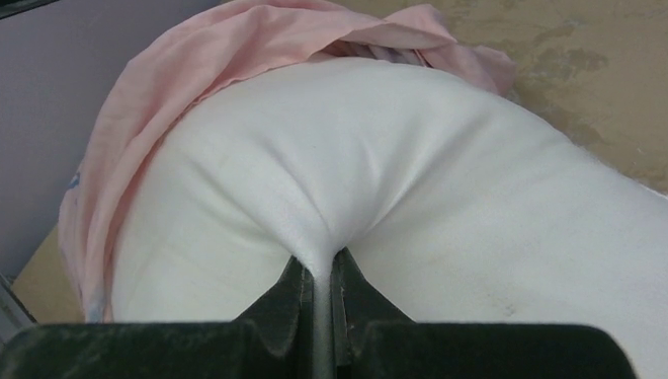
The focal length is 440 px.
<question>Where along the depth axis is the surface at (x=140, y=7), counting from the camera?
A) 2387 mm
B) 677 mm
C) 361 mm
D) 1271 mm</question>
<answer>B)</answer>
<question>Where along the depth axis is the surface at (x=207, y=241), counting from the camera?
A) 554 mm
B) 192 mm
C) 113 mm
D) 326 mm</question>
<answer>B)</answer>
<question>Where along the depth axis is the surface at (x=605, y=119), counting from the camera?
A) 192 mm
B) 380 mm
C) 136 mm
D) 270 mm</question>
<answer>B)</answer>
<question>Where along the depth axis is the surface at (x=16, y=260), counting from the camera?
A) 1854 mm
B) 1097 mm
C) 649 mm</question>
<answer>C)</answer>
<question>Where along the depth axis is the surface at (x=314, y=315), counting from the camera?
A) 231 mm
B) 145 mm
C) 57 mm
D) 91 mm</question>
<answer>D)</answer>
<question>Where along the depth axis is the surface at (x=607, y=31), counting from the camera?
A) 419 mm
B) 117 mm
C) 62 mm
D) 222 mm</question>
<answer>A)</answer>
